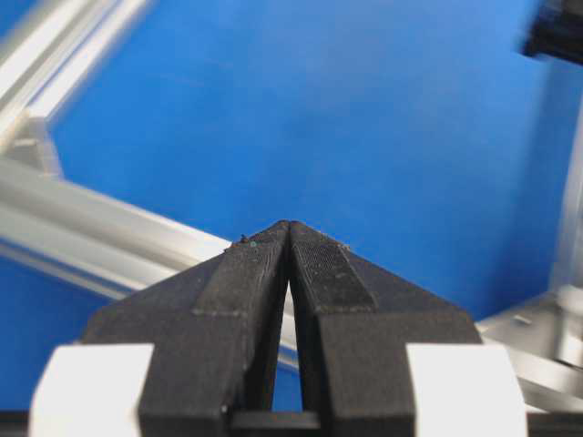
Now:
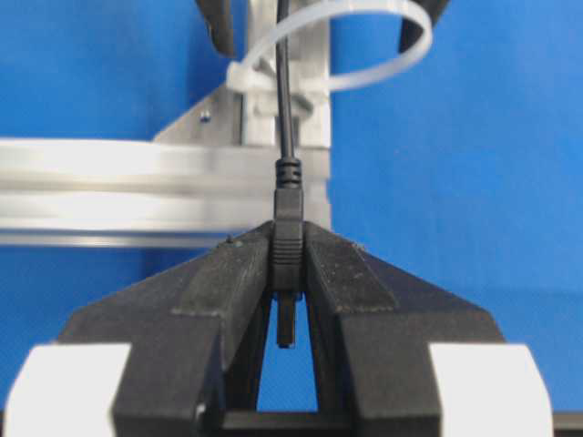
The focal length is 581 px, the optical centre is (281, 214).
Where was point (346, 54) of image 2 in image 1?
out of view
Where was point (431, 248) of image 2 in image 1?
out of view
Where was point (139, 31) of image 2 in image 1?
[453, 223]
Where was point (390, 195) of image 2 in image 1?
out of view
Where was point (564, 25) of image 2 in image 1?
out of view
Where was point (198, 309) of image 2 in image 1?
on the gripper
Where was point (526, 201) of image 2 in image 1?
out of view
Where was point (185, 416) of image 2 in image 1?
on the gripper
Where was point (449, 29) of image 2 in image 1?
out of view
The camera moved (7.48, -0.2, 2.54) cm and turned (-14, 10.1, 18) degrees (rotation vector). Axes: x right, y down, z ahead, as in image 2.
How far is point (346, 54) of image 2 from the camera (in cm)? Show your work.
Match in image 1: out of view, so can't triangulate
Estimated depth: about 23.2 cm
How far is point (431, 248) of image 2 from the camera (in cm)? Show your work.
Match in image 1: out of view, so can't triangulate
Estimated depth: about 21.0 cm
